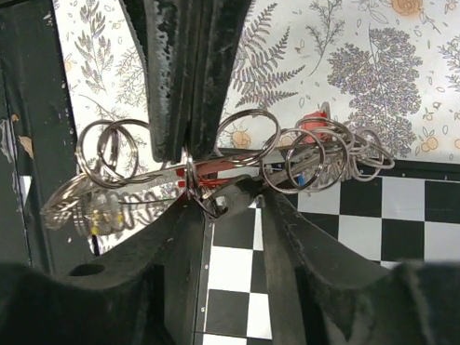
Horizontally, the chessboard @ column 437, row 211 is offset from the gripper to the right.
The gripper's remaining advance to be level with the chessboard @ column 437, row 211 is 3.7 in.
